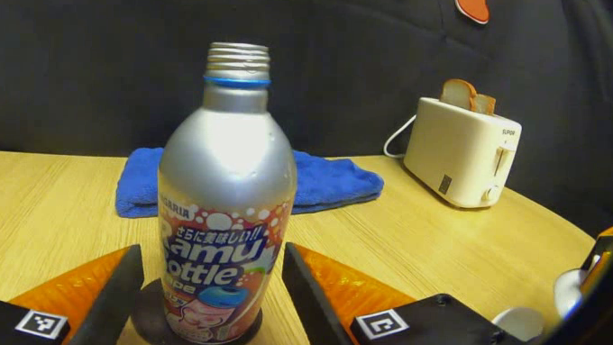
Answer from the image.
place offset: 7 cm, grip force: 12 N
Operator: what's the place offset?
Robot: 7 cm
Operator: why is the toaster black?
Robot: It isn't, the toaster is white or cream.
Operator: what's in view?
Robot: Ramu Bottle, blue towel, toaster with bread, gripper fingers
Operator: From where the camera stands, is the dark round coaster seen at [151, 330] or the spot at pixel [236, 201] closer?
Robot: The spot at pixel [236, 201]
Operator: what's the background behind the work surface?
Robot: A dark, black fabric-like backdrop stands behind the light wood table.
